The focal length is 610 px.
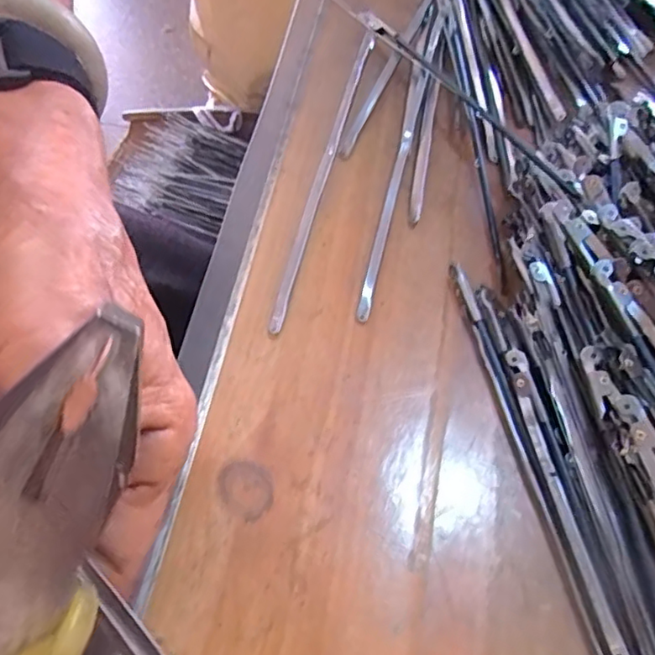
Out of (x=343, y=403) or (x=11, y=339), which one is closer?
(x=11, y=339)

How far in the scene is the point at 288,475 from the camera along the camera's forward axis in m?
0.214

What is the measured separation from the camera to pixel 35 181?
167 millimetres

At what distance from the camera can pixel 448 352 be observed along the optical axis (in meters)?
0.238

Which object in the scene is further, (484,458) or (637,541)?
(484,458)

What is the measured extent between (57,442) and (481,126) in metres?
0.253

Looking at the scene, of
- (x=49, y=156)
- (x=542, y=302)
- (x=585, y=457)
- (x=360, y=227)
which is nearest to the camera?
(x=49, y=156)

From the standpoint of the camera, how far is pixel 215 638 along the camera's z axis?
18.7cm

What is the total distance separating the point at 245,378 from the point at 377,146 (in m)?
0.128

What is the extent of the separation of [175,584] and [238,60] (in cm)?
89.9

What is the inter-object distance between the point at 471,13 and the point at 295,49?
0.095 meters

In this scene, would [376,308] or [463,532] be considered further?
[376,308]

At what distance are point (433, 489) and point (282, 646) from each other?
6.9cm

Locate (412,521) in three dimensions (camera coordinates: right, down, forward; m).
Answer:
(0.029, 0.065, 0.205)

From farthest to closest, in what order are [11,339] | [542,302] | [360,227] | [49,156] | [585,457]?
[360,227] > [542,302] > [585,457] > [49,156] > [11,339]

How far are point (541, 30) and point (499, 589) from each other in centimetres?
27.3

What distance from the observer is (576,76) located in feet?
0.978

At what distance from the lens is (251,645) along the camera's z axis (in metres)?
0.188

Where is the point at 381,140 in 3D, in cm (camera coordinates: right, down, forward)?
(2.5, -8.7, 28.5)

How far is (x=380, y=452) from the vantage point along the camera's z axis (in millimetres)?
216

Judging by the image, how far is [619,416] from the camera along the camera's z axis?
0.194 metres

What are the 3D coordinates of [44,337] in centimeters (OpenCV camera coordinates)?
(-6.8, 0.3, 14.6)

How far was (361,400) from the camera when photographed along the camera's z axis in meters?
0.227
